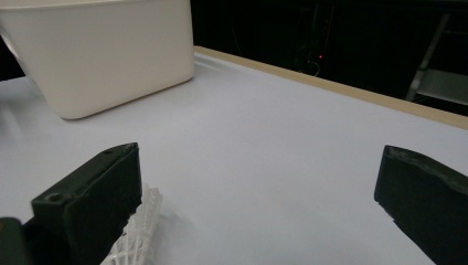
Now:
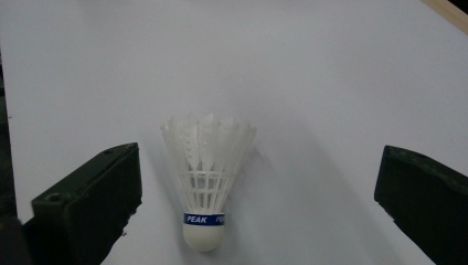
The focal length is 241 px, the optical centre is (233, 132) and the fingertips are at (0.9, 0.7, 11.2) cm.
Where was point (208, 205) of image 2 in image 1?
out of view
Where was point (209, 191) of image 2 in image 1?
[129, 253]
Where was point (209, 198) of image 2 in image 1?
[129, 260]
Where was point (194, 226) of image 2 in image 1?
out of view
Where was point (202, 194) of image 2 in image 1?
[122, 258]
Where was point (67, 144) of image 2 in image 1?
out of view
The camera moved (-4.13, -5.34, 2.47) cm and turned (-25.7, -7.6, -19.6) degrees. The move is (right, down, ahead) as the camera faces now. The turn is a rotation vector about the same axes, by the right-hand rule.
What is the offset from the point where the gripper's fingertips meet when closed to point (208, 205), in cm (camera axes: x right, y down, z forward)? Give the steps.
In image 1: out of view, so can't triangulate
Estimated depth ≈ 14.8 cm
Right of the camera = (x - centre x) * depth / focal length = (208 - 233) * 14.8 / 241 = -1.5 cm
Down from the camera = (y - centre y) * depth / focal length = (205 - 132) * 14.8 / 241 = 4.5 cm
From the fingertips = (right, down, depth) - fingertips = (-1.5, 4.5, 14.8) - (0.9, 0.7, 11.2) = (-2.4, 3.8, 3.6) cm
Would the fingertips close on that exact spot? no
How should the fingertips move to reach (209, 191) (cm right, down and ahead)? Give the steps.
In image 1: (129, 253)
Lens distortion: small
Corrected for the turn = (129, 253) rotated by (25.7, 7.6, 19.6) degrees = (159, 105)
Disparity in y = 105 - 191 = -86 px
Pixels from centre = 105 - 132 = -27 px
Depth = (focal length * move down - pixels from centre * move ahead) / disparity = (241 * (-5.34) - (-27) * 2.47) / (-86) = (-1286.94 - (-66.69)) / (-86) = -1220.25 / (-86) = 14.2 cm
Right of the camera = (x - centre x) * depth / focal length = (209 - 233) * 14.2 / 241 = -1.4 cm
Down from the camera = (y - centre y) * depth / focal length = (191 - 132) * 14.2 / 241 = 3.5 cm
From the fingertips = (right, down, depth) - fingertips = (-1.4, 3.5, 14.2) - (0.9, 0.7, 11.2) = (-2.3, 2.8, 3.0) cm
Would the fingertips close on that exact spot? no
